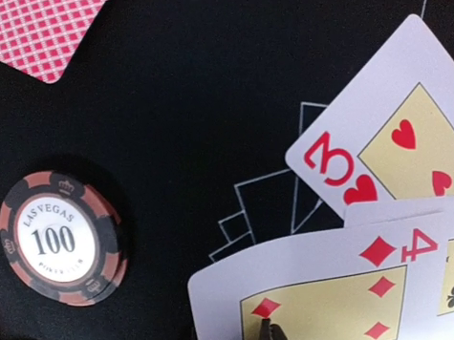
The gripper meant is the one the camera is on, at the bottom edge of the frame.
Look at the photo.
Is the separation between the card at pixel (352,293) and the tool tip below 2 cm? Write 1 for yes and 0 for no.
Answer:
0
